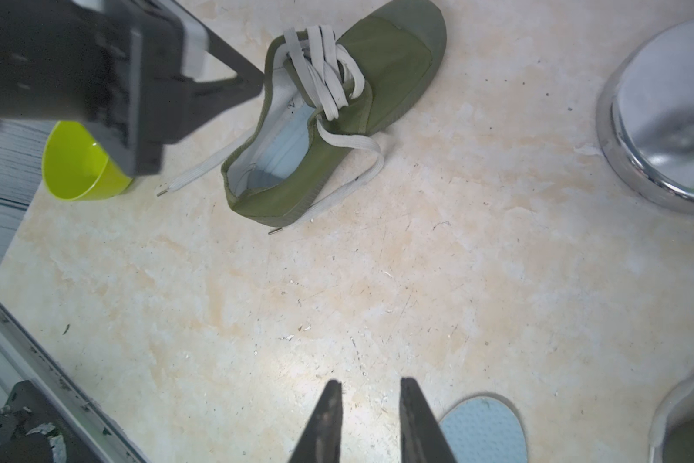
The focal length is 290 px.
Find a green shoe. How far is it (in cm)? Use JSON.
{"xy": [337, 95], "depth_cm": 24.5}
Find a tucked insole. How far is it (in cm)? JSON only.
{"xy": [279, 160], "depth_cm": 31.4}
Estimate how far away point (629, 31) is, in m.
0.257
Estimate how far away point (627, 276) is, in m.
0.232
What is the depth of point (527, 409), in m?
0.237
